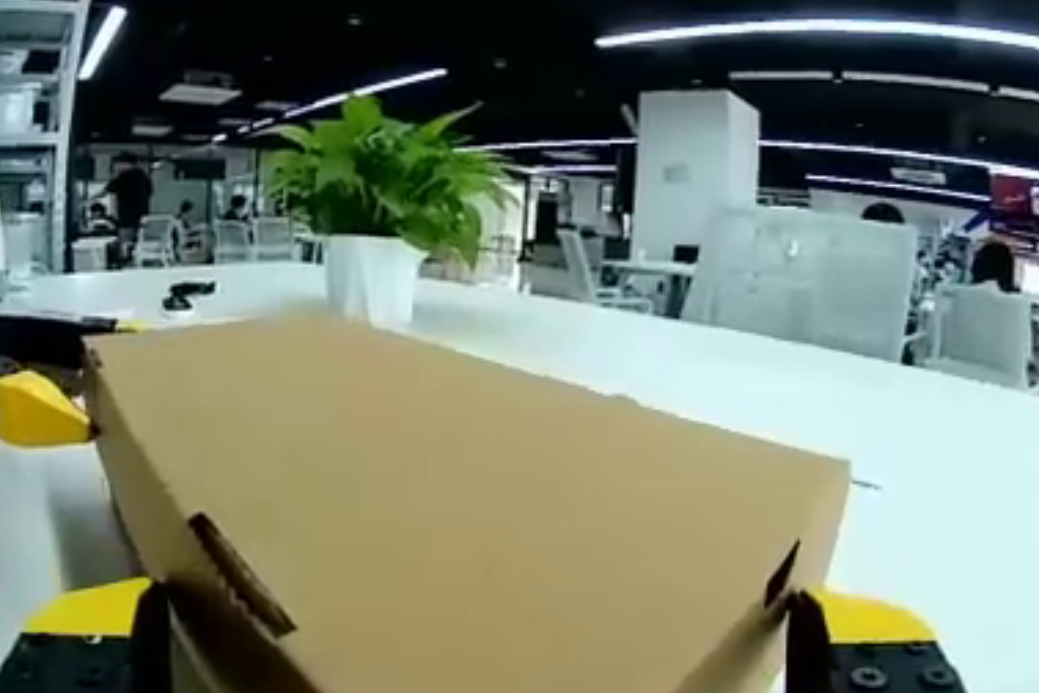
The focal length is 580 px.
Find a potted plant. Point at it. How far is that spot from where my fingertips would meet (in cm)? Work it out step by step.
Where the fingertips would meet: at (505, 571), depth ≈ 12.8 cm
Potted plant: at (377, 185), depth ≈ 76.4 cm
Forward = object depth - fingertip depth = 76.4 - 12.8 = 63.6 cm
Right of the fingertips ≈ -11.9 cm
Down from the fingertips ≈ -25.8 cm
Total distance = √(forward² + right² + down²) = √(63.6² + (-11.9)² + (-25.8)²) = 69.7 cm
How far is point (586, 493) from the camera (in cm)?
12.3
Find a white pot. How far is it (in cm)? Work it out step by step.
Position in the image: (372, 270)
Opposite edges: (328, 281), (416, 281)
Size in pixels = 416 - 328 = 88 px
Real size ≈ 13.1 cm
Distance = focal length · real size / size in pixels = 580 · 13.1 / 88 = 86.3 cm
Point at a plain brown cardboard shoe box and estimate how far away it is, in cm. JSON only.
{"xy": [476, 587], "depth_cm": 9.0}
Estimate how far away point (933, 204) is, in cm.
436.8
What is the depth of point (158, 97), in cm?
496.7
